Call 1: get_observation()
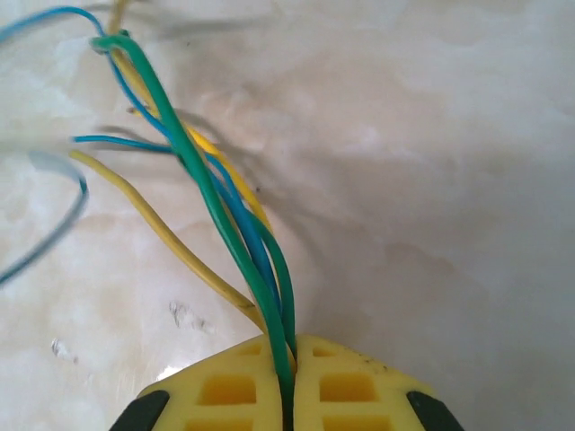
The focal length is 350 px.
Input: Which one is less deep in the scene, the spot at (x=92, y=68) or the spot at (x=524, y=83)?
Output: The spot at (x=524, y=83), I think.
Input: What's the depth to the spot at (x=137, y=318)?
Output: 11.6 cm, roughly.
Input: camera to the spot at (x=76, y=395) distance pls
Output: Close to 12.2 cm.
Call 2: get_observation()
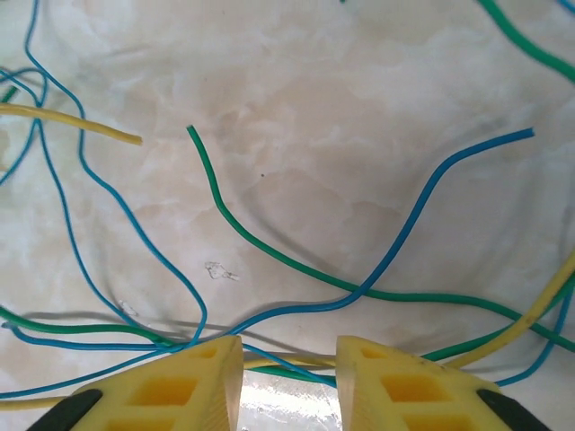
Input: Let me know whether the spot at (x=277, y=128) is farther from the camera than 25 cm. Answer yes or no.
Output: No.
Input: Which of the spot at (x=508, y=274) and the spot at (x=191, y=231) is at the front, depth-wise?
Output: The spot at (x=508, y=274), by the look of it.
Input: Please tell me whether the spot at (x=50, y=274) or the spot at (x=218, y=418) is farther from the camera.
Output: The spot at (x=50, y=274), by depth.
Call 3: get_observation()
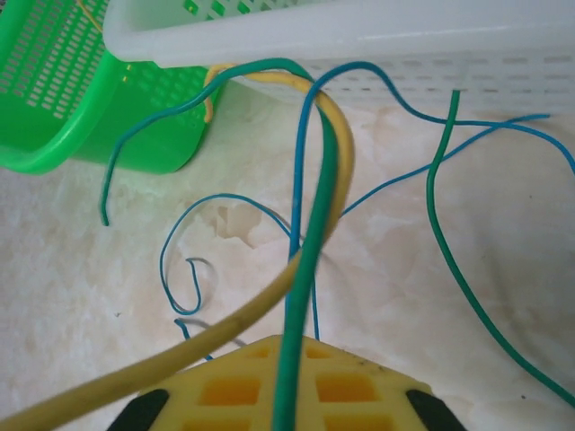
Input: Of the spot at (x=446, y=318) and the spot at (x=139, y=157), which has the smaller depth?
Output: Looks like the spot at (x=446, y=318).
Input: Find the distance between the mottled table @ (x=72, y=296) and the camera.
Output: Roughly 31.1 cm.
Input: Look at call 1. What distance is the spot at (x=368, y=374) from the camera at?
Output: Its depth is about 7.0 cm.
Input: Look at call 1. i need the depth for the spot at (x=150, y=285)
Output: About 11.5 cm from the camera.
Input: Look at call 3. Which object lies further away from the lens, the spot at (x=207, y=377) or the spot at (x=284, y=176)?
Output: My answer is the spot at (x=284, y=176).
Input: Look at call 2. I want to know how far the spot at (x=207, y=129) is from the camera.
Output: Looks like 16.0 cm.
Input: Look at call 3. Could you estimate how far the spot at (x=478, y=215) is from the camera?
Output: Around 15.5 cm.
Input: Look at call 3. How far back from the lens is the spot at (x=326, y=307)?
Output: Estimated at 18.1 cm.
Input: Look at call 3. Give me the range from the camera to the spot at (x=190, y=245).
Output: About 24.8 cm.
